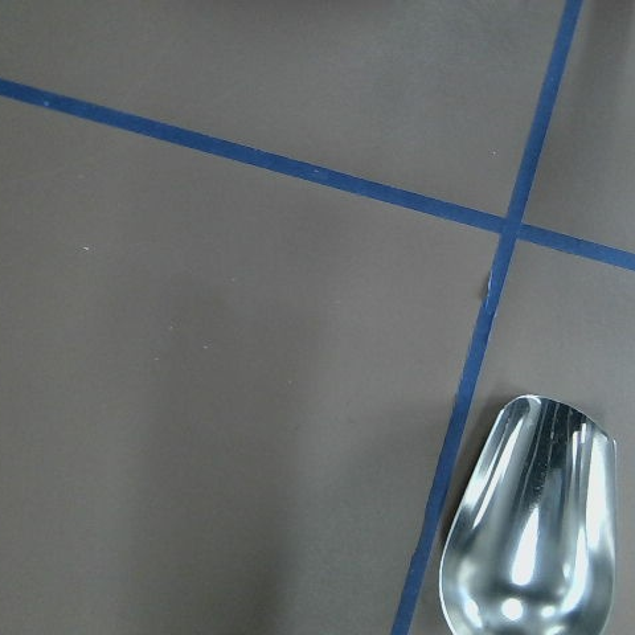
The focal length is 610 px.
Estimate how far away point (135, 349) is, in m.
0.36
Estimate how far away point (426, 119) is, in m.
0.37
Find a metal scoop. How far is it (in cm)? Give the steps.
Pixel: (528, 561)
Opposite edges: (457, 515), (614, 515)
Apparent size = 614 - 457 = 157 px
True size ~ 9.2 cm
Depth = focal length * true size / apparent size = 610 * 9.2 / 157 = 35.7 cm
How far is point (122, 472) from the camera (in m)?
0.36
